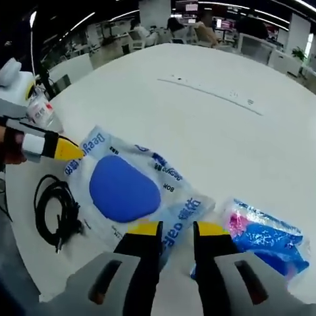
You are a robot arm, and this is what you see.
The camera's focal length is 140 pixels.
- Let me know how far beyond the spot at pixel [219, 222] the spot at pixel [274, 87] sits along the viewing direction. Give it in cm. Answer in JSON.
- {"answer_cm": 17.1}
- From the camera, how far is the spot at pixel [113, 52] (cm)? Answer in JSON.
- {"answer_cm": 374.7}
- Which of these two is further from the camera: the spot at pixel [175, 195], the spot at pixel [210, 64]? Answer in JSON.
- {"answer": "spot at pixel [210, 64]"}
- Pick the nearer of the spot at pixel [284, 118] and the spot at pixel [102, 168]. Answer in JSON.
- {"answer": "spot at pixel [102, 168]"}
